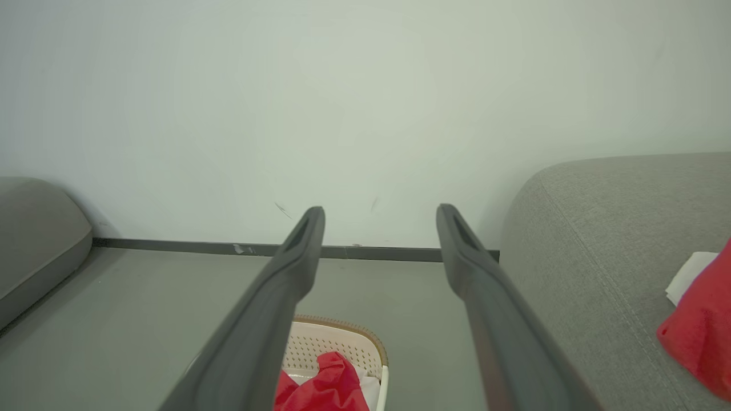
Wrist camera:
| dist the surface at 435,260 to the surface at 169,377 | 65cm |
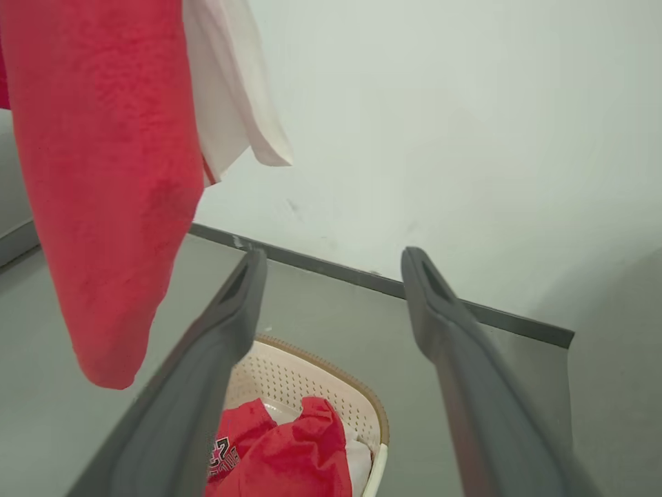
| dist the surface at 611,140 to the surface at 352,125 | 35cm |
